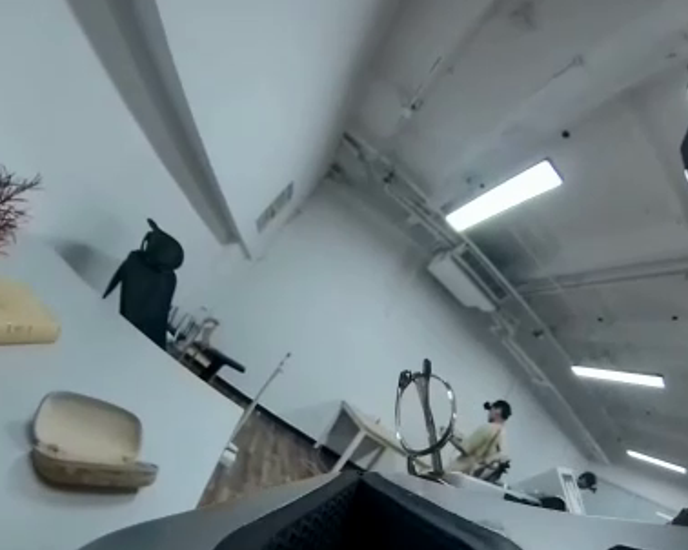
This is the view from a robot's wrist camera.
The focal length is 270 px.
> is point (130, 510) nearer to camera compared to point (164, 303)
yes
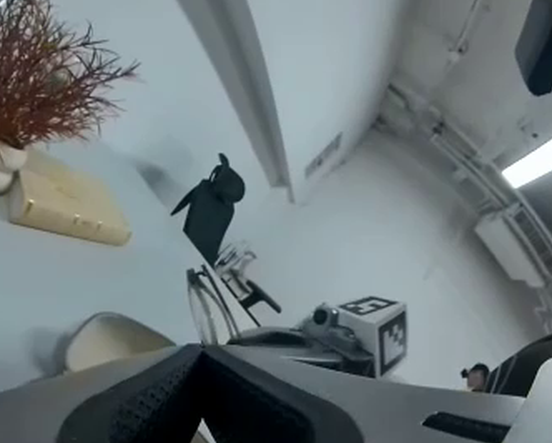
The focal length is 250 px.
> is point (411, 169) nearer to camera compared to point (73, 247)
no
